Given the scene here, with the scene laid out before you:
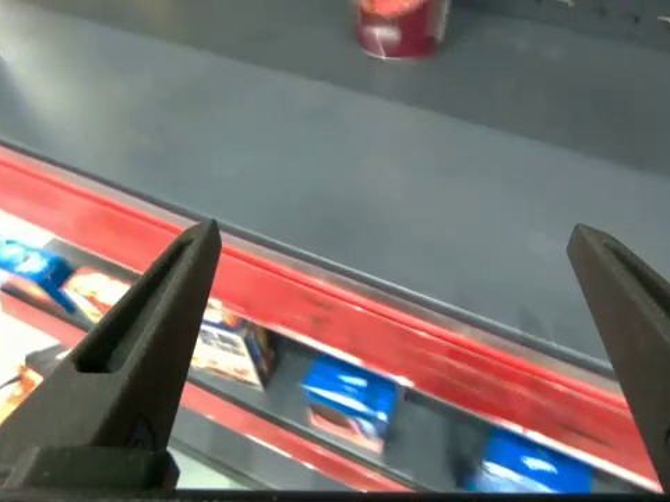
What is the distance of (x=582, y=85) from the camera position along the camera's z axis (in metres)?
0.359

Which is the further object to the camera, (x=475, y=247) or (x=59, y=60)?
(x=59, y=60)

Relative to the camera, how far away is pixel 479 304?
242 millimetres

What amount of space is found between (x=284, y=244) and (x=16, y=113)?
0.226 m

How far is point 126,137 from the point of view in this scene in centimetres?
32.0

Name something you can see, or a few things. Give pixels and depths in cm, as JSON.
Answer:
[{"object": "shelf", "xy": [480, 154], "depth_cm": 31.2}]

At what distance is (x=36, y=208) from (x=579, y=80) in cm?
42.9

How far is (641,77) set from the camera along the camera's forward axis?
36.9cm

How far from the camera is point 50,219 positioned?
0.338 meters

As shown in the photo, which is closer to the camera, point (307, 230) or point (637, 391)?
point (637, 391)

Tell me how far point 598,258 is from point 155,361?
0.323 ft

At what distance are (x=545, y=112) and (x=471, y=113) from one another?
5.9 cm

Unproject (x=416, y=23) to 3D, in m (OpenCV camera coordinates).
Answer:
(0.062, -0.171, 0.337)

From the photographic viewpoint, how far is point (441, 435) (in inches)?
23.03

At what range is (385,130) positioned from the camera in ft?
1.067

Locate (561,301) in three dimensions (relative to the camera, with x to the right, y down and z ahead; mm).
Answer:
(124, 28, 242)

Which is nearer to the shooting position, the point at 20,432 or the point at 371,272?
the point at 20,432

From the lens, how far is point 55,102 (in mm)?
343
